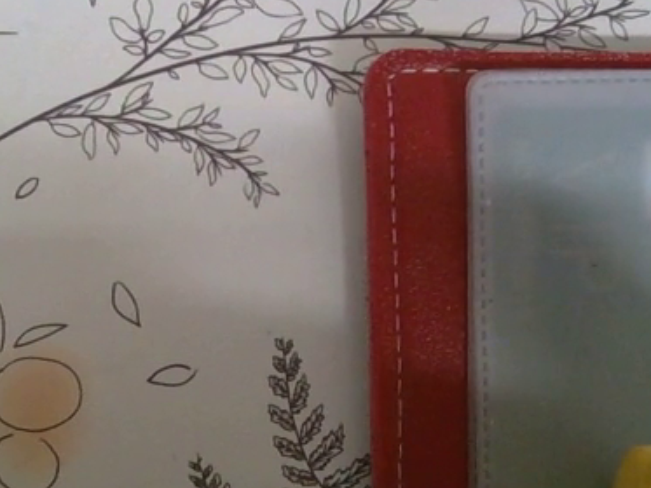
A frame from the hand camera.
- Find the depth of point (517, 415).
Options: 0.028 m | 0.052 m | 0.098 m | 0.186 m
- 0.098 m
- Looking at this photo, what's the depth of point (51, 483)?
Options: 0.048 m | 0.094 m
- 0.094 m
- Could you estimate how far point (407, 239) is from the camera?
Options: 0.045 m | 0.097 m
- 0.097 m
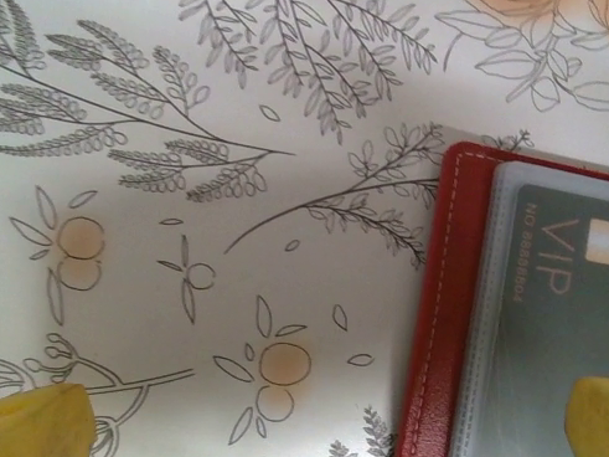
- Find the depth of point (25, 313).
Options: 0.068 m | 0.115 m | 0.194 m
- 0.115 m
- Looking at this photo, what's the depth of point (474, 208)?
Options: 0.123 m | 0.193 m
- 0.123 m
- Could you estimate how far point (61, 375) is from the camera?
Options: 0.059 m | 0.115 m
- 0.115 m
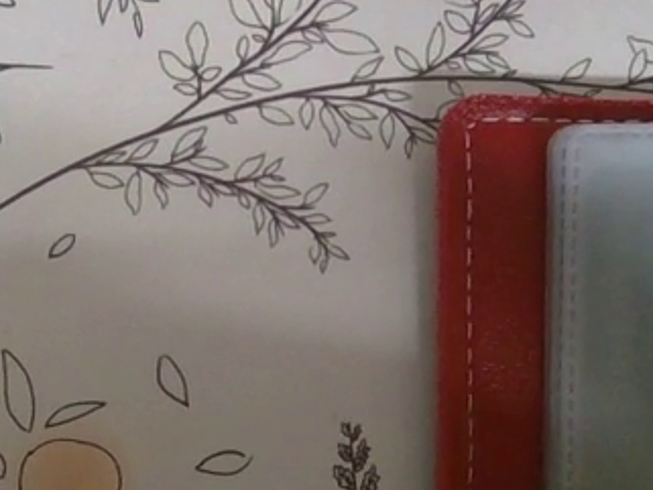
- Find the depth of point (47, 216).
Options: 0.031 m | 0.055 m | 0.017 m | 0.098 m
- 0.098 m
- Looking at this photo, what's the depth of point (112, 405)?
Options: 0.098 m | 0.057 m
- 0.098 m
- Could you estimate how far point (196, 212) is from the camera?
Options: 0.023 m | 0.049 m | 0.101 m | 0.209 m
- 0.101 m
